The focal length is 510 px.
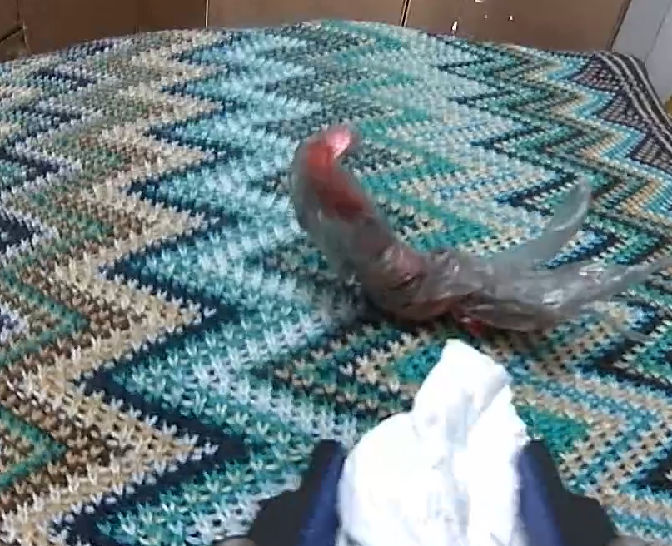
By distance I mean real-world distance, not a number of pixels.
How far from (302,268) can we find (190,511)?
8.4 centimetres

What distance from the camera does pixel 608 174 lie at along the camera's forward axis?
232 millimetres

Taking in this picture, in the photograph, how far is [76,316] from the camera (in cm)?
14.5

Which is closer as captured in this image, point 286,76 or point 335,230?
point 335,230

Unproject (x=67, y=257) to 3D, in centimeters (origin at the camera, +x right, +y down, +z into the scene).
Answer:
(-9.5, -0.7, 16.1)

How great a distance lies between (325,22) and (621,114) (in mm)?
203

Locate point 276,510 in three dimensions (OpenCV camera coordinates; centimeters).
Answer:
(-1.2, 4.3, 8.6)

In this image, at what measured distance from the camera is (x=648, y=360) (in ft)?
0.489

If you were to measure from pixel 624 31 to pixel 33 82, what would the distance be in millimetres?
1065

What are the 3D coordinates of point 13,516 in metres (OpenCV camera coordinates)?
(-0.085, 0.057, 0.100)

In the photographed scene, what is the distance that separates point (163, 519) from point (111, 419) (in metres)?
0.031

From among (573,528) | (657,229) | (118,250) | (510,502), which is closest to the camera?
(573,528)

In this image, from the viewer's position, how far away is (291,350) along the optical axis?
14.2 cm

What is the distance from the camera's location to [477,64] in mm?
305

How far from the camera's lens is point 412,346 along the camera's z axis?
5.76 inches

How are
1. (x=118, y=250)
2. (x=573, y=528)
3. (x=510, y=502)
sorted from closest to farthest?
(x=573, y=528) → (x=510, y=502) → (x=118, y=250)

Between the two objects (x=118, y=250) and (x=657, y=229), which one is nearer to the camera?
(x=118, y=250)

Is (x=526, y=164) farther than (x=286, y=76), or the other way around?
(x=286, y=76)

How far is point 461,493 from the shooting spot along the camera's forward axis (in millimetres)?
98

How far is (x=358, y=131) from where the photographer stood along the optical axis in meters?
0.228

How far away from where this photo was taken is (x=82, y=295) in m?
0.151

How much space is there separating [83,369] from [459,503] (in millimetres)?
107

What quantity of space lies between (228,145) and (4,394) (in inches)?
5.28
